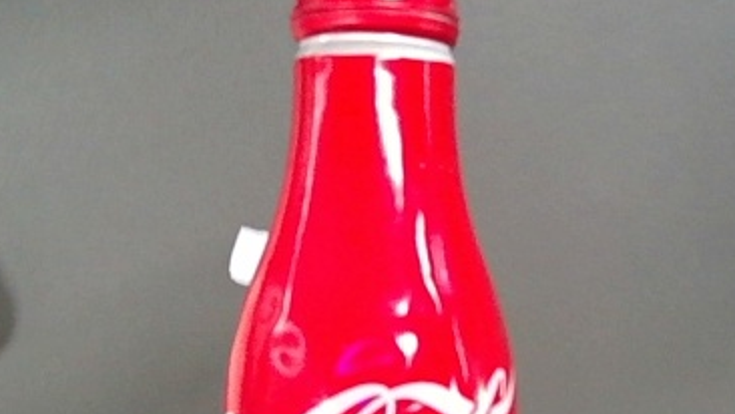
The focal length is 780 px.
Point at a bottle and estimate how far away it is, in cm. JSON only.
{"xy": [370, 396], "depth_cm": 11.8}
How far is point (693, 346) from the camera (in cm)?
50.3
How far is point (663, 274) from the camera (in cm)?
49.0
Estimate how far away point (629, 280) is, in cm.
48.8
